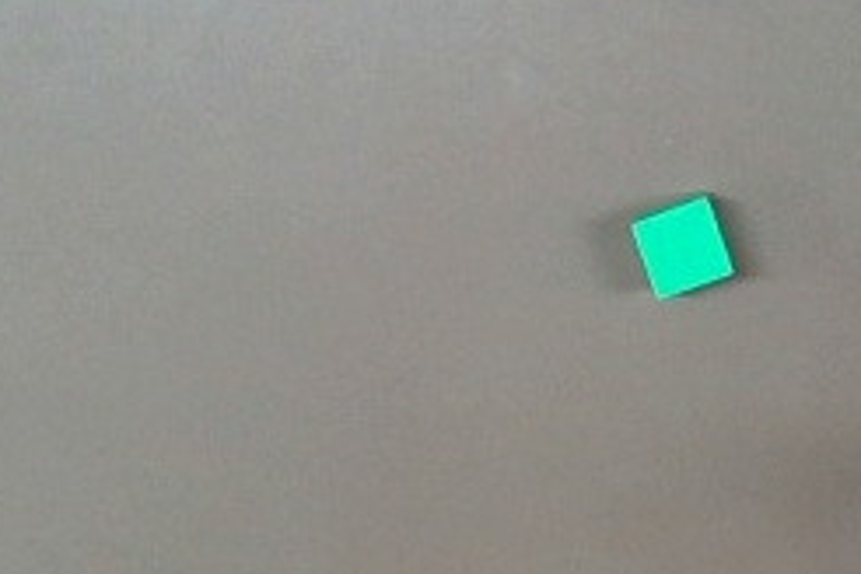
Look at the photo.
1. open gripper how much for the green cube, in cm? Roughly is fine. Number only.
4
